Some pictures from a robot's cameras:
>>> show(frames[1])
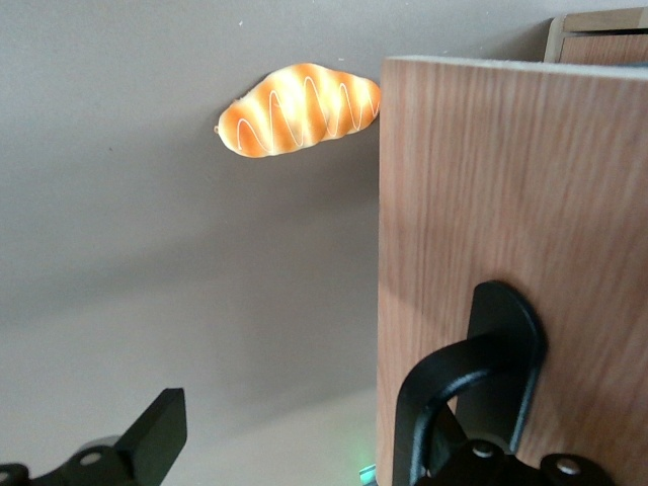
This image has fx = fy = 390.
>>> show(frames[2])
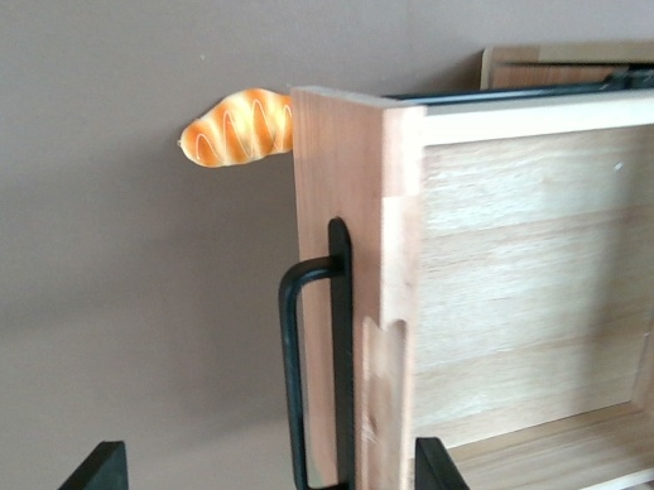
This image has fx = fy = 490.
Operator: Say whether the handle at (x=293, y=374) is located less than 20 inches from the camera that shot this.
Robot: yes
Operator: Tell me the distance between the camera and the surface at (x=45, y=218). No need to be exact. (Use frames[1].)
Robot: 12 inches
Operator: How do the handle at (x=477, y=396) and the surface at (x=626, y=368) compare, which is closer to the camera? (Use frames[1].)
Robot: the surface at (x=626, y=368)
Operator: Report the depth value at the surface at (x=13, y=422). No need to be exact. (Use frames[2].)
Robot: 20 inches
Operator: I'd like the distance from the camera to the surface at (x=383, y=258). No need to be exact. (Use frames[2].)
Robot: 8 inches
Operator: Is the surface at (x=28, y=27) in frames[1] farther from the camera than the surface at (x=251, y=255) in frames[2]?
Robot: no
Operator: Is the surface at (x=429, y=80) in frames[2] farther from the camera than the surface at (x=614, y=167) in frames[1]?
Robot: yes
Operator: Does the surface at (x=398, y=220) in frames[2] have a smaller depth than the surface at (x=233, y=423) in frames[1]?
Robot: yes
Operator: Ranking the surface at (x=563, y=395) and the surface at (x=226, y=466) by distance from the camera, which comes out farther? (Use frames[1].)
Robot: the surface at (x=226, y=466)
